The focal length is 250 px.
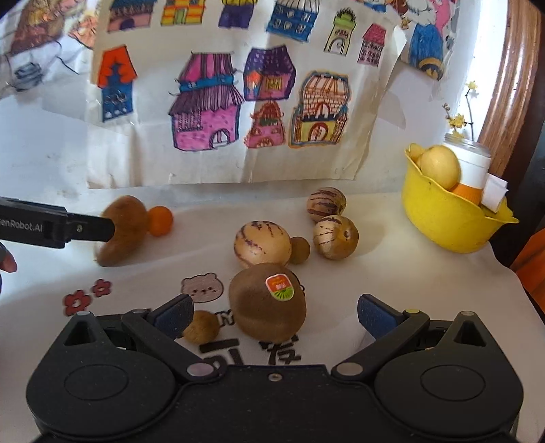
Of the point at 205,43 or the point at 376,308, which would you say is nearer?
the point at 376,308

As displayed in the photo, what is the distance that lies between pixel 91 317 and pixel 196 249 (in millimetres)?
184

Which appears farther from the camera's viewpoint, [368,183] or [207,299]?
[368,183]

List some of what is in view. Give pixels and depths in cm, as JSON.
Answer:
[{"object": "mango", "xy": [124, 232], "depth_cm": 20.4}, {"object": "yellow bowl", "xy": [439, 218], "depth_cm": 28.9}, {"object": "brown kiwi", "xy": [267, 303], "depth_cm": 16.9}]

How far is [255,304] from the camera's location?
17.1 centimetres

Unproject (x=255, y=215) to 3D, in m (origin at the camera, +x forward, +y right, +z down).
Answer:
(0.311, -0.024, -0.024)

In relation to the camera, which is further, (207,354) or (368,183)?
(368,183)

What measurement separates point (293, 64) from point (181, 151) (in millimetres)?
156

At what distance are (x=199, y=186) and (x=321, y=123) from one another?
0.170 metres

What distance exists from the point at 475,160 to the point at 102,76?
0.447m

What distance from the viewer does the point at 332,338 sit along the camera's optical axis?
0.201m

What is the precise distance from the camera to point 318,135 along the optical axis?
0.990 feet

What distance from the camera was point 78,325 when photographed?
6.5cm

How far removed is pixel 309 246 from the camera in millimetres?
260

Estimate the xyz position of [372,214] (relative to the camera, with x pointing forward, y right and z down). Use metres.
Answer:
(0.362, 0.145, -0.031)

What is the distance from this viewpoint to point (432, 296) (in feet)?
0.824

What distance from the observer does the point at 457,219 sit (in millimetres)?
267

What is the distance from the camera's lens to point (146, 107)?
21.2cm
